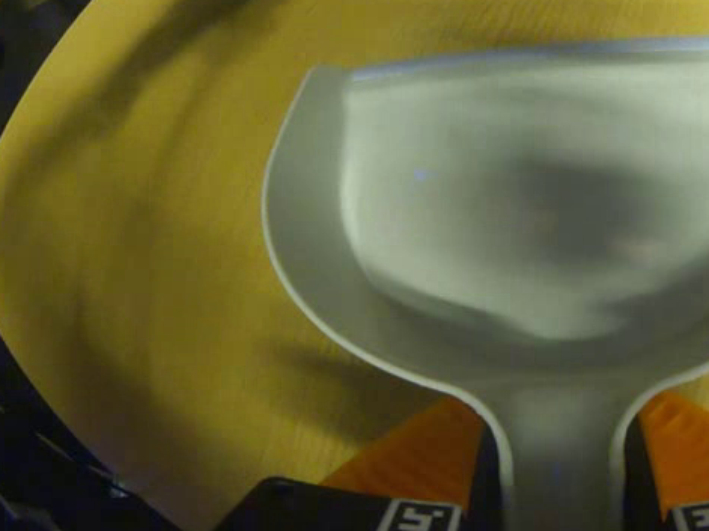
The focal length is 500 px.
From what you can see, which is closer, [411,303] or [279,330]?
[411,303]

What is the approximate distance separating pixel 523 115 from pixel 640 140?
46mm

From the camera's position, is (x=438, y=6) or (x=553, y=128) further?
(x=438, y=6)

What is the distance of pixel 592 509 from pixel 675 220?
0.109 metres

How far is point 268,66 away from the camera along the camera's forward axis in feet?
0.878

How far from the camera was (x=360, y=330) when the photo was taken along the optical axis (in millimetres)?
149

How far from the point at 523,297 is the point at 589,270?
0.082 feet

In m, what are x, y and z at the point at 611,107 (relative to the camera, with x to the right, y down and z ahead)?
(0.090, -0.064, 0.145)

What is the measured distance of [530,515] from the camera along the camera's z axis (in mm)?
92

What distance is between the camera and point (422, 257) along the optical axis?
0.173 meters

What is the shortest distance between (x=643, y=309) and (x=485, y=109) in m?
0.103

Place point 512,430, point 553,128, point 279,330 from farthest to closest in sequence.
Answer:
point 279,330
point 553,128
point 512,430

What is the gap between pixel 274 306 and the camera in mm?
224

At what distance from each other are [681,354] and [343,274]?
0.375ft

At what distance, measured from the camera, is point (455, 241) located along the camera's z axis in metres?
0.169

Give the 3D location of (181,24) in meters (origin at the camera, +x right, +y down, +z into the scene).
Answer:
(-0.164, -0.200, 0.337)

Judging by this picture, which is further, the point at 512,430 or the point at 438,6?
the point at 438,6

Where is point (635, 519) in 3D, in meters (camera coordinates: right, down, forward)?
(0.045, 0.060, 0.071)

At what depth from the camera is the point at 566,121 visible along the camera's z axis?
153mm

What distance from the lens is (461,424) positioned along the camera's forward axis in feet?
0.398

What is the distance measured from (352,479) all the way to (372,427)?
89 mm

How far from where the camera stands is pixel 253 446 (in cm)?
21.7

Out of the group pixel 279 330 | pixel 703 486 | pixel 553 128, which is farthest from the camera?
pixel 279 330
